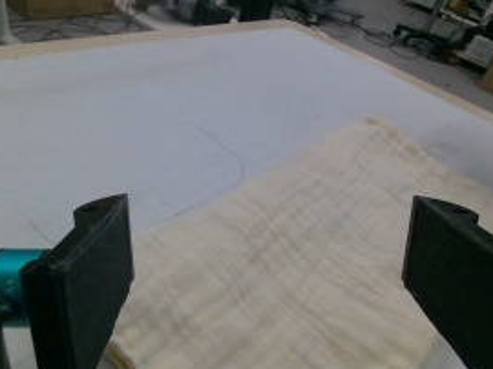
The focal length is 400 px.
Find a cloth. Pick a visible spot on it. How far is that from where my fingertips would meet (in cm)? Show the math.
Where the fingertips would meet: pixel (266, 222), depth ≈ 11.2 cm
Cloth: pixel (300, 284), depth ≈ 20.8 cm
Forward = object depth - fingertip depth = 20.8 - 11.2 = 9.6 cm
Right of the fingertips ≈ 2.7 cm
Down from the fingertips ≈ 3.8 cm
Distance = sqrt(forward^2 + right^2 + down^2) = sqrt(9.6^2 + 2.7^2 + 3.8^2) = 10.7 cm
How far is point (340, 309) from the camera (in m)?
0.20
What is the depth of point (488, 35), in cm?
290.7
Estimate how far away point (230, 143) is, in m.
0.30
